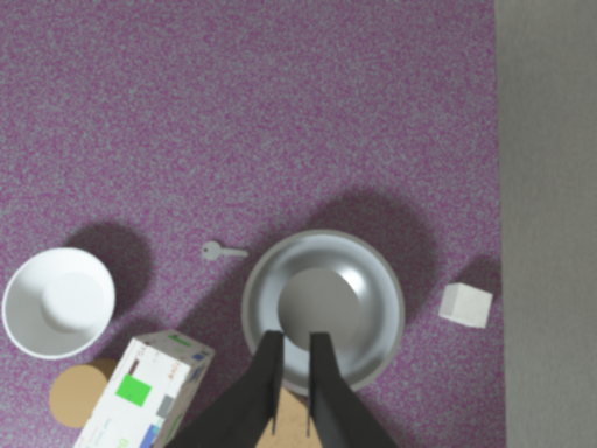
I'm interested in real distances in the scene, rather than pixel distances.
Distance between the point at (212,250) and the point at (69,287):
0.13 m
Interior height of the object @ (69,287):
0.02 m
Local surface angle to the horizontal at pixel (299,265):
39°
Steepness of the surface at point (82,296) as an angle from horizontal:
0°
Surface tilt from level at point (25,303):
48°
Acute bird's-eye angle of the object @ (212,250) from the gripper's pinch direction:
13°
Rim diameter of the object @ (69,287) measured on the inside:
0.09 m
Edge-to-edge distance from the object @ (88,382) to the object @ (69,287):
0.01 m
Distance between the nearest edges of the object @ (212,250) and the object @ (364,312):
0.03 m
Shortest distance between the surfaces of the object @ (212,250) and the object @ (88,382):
0.12 m
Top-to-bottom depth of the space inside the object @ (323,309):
0.04 m
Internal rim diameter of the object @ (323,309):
0.12 m
